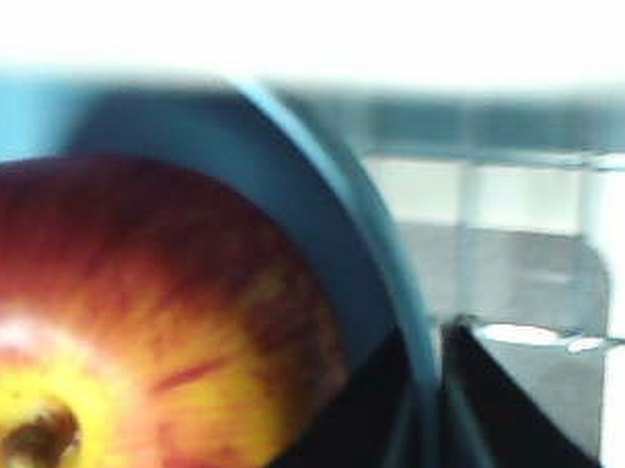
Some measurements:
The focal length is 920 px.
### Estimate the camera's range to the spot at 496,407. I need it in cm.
10.3 cm

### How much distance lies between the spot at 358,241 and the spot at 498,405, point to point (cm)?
3.8 cm

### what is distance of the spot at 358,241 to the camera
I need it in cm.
13.3 cm

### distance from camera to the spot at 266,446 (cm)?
11.9 cm

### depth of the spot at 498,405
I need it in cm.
10.3 cm

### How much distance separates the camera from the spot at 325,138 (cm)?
11.3 cm

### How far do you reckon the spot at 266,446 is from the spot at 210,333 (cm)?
1.6 cm

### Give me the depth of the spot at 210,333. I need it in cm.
12.0 cm

